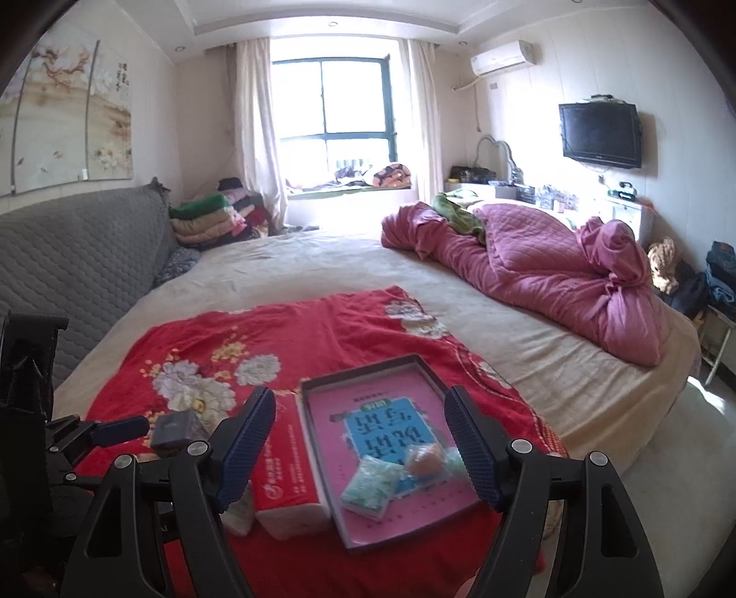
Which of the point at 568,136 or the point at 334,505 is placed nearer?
the point at 334,505

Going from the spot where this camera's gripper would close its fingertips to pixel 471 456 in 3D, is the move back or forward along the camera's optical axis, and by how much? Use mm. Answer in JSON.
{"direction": "back", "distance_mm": 48}

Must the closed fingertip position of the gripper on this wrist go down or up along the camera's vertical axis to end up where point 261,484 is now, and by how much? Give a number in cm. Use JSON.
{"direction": "down", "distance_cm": 14.3}

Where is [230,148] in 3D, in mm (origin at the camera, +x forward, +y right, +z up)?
(2313, -1346, 1703)

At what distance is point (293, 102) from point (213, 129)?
121.2 cm

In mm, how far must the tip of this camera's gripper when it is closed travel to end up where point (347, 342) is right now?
508

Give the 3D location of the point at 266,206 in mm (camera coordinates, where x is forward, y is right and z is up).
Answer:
(2503, -933, 1048)

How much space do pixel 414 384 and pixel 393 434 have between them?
4.65 inches

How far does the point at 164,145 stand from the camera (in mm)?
1824

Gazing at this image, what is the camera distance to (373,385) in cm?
49.9

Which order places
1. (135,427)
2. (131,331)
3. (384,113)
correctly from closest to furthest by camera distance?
(135,427) → (131,331) → (384,113)

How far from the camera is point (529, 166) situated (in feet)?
7.22

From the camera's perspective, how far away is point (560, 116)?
1.48m

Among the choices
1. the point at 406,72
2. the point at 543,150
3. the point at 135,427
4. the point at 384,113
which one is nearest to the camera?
the point at 135,427

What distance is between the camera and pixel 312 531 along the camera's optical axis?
0.853 ft

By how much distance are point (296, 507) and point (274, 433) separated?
0.11 m

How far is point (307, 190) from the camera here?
9.589 feet

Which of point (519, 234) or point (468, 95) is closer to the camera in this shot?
point (519, 234)

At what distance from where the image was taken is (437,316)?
0.73 meters

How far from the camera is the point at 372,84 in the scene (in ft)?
9.59

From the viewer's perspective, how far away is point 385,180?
9.648ft

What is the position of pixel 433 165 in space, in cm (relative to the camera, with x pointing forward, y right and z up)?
(278.8, 79.1, 166.8)

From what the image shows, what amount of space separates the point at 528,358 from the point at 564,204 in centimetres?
215.4

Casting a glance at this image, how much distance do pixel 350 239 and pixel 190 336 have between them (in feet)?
3.51

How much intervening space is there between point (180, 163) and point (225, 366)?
285.2 centimetres

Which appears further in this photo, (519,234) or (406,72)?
(406,72)

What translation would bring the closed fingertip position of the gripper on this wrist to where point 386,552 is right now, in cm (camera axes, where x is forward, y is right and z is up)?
(10.6, 2.6, -22.9)
